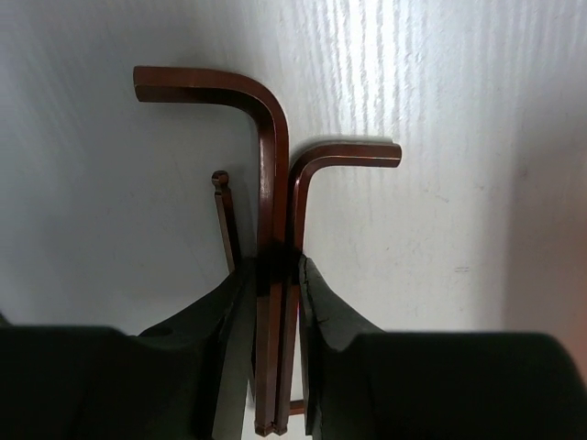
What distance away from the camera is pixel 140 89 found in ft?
0.346

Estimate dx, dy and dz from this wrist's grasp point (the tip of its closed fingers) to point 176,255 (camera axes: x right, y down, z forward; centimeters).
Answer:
(-4.1, -0.4, -0.3)

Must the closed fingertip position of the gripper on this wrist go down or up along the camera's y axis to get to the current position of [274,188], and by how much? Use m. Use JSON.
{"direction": "up", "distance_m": 0.030}

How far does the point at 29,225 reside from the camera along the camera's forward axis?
0.440 ft

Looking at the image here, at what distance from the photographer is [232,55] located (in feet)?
0.367

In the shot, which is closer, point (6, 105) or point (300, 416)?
point (300, 416)

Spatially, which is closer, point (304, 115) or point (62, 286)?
point (304, 115)

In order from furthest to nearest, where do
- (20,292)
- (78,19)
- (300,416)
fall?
1. (20,292)
2. (78,19)
3. (300,416)

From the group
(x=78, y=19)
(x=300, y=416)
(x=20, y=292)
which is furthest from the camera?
(x=20, y=292)

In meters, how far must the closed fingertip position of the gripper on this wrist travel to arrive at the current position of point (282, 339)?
0.040

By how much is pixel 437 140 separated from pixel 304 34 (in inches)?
2.40

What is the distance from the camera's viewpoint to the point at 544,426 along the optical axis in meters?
0.030

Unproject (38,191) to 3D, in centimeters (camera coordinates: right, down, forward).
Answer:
(-9.2, -1.2, 12.8)

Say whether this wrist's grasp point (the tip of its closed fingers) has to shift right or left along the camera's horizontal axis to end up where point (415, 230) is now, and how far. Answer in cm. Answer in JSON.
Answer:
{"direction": "right", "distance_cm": 5.8}

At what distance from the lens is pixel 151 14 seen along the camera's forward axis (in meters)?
0.104

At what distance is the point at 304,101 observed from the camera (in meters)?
0.121

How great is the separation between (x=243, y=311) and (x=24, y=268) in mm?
109

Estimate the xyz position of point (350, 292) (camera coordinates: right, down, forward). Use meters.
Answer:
(0.026, 0.031, 0.165)

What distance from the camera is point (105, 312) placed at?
0.157 meters

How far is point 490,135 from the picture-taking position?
0.435ft

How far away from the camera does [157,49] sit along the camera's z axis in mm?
109

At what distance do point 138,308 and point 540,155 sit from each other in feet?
0.583

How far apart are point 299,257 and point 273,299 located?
0.022m

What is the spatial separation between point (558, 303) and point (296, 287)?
0.505 feet

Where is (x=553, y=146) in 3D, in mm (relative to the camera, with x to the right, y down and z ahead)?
(100, -31, 137)

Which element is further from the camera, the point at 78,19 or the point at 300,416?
the point at 78,19

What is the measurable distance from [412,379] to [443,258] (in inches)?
5.52
